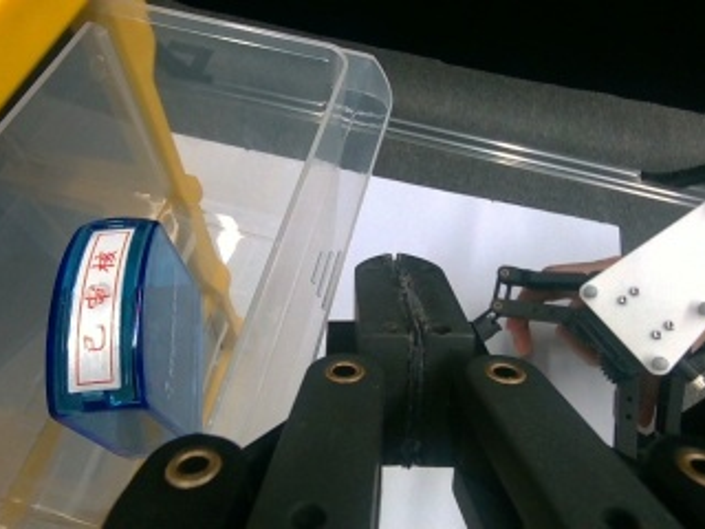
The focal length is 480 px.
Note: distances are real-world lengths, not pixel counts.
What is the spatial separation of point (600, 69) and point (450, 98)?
438 millimetres

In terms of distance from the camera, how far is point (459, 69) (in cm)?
160.2

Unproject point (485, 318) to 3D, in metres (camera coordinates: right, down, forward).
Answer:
(0.088, 0.036, 0.314)

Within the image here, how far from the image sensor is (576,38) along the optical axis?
131.0cm

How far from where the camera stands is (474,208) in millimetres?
469

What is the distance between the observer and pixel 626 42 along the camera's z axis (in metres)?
1.301

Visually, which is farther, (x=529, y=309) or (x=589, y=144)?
(x=589, y=144)

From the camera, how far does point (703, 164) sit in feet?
4.503

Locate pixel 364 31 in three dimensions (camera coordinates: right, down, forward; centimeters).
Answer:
(3.6, -68.6, 140.8)

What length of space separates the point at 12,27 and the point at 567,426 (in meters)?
0.120

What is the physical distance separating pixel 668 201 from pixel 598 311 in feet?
4.682

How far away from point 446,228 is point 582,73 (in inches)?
49.49

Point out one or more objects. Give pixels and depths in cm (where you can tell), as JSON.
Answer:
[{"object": "pale grey three-cornered plate", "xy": [664, 292], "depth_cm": 23.3}, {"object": "blue labelled case", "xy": [122, 331]}, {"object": "clear plastic drawer", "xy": [250, 175]}]

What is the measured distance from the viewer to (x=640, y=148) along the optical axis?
150.2 centimetres

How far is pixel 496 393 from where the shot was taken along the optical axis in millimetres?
66

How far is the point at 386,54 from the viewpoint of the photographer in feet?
5.245

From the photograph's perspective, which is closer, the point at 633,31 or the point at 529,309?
the point at 529,309

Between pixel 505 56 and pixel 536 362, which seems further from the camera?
pixel 505 56
